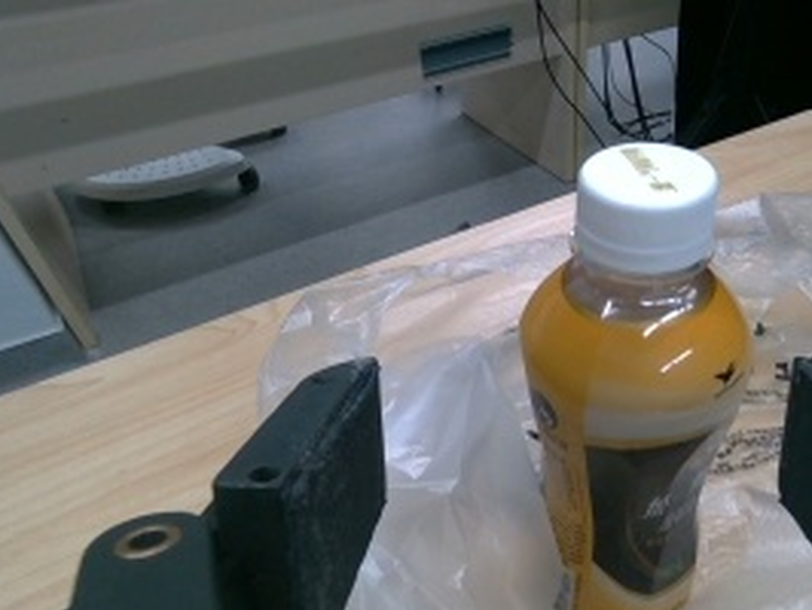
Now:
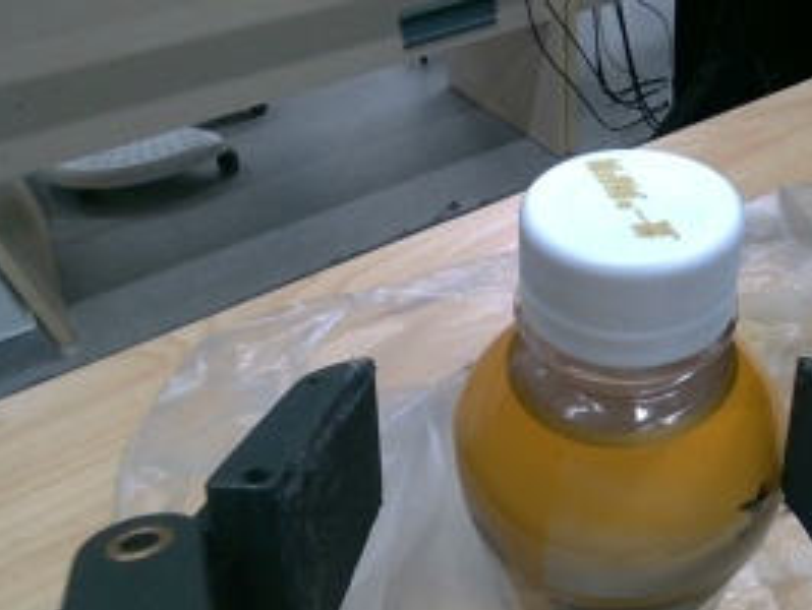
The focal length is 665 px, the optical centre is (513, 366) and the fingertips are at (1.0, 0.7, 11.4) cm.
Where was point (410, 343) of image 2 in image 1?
[457, 312]
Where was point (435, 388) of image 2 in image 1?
[485, 340]
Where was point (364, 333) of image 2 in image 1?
[423, 301]
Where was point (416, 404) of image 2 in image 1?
[471, 349]
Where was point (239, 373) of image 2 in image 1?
[330, 324]
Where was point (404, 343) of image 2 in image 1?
[452, 312]
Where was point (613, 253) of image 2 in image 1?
[636, 198]
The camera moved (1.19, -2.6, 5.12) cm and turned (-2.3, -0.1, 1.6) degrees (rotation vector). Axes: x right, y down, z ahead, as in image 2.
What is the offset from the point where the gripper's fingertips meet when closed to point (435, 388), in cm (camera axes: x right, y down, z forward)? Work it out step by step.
In image 1: (485, 340)
Lens distortion: small
Corrected for the turn = (485, 340) rotated by (2.3, 0.1, -1.6) degrees = (485, 314)
Disparity in y = 314 - 388 = -74 px
Pixels from centre = 314 - 366 = -52 px
Depth = (focal length · move down - pixels from centre · move ahead) / disparity = (665 · (-2.6) - (-52) · 5.12) / (-74) = (-1729 - (-266.24)) / (-74) = -1462.76 / (-74) = 19.8 cm
Right of the camera = (x - centre x) · depth / focal length = (435 - 513) · 19.8 / 665 = -2.3 cm
Down from the camera = (y - centre y) · depth / focal length = (388 - 366) · 19.8 / 665 = 0.7 cm
Offset = (right, down, depth) - fingertips = (-2.3, 0.7, 19.8) - (1.0, 0.7, 11.4) = (-3.3, 0.0, 8.4) cm
Between the fingers? no
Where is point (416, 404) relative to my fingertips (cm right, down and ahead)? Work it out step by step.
In image 1: (471, 349)
Lens distortion: small
Corrected for the turn = (471, 349) rotated by (2.3, 0.1, -1.6) degrees = (471, 323)
Disparity in y = 323 - 404 = -81 px
Pixels from centre = 323 - 366 = -43 px
Depth = (focal length · move down - pixels from centre · move ahead) / disparity = (665 · (-2.6) - (-43) · 5.12) / (-81) = (-1729 - (-220.16)) / (-81) = -1508.84 / (-81) = 18.6 cm
Right of the camera = (x - centre x) · depth / focal length = (416 - 513) · 18.6 / 665 = -2.7 cm
Down from the camera = (y - centre y) · depth / focal length = (404 - 366) · 18.6 / 665 = 1.1 cm
Offset = (right, down, depth) - fingertips = (-2.7, 1.1, 18.6) - (1.0, 0.7, 11.4) = (-3.7, 0.4, 7.2) cm
Between the fingers? no
